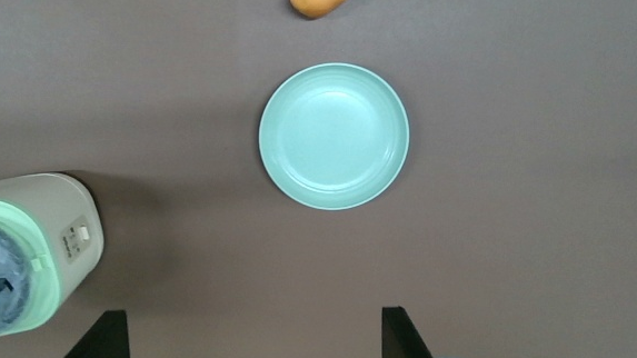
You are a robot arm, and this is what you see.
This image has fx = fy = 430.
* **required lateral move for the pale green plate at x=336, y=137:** Right.
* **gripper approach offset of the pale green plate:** 438 millimeters.
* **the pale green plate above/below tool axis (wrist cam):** Up 24 millimeters.
